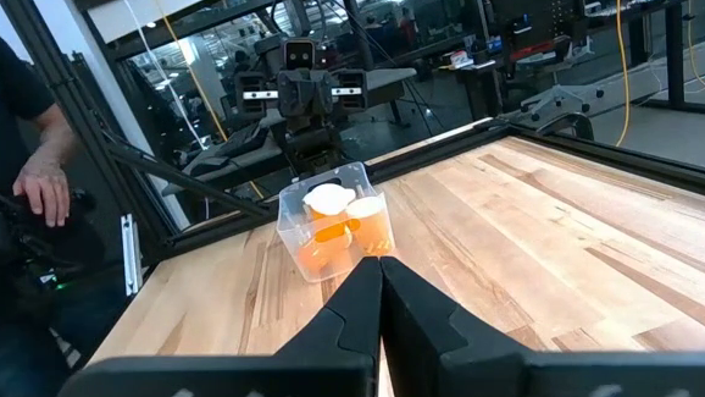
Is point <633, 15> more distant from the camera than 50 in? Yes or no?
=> Yes
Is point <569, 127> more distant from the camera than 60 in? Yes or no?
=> No
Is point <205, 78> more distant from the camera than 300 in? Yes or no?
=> No
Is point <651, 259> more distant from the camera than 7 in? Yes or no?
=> Yes
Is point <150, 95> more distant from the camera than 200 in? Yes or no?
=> No
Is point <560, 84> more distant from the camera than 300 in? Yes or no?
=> No
